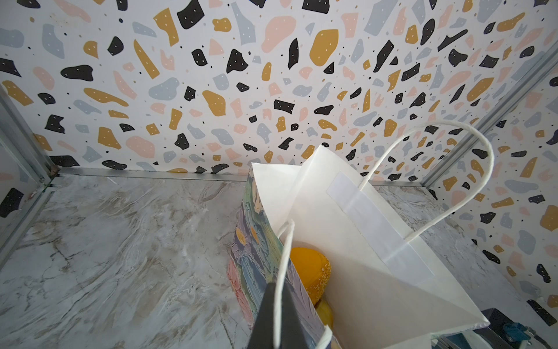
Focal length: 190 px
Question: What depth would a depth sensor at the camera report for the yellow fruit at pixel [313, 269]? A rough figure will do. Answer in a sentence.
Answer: Relative to the camera, the yellow fruit at pixel [313, 269] sits at a depth of 28 cm.

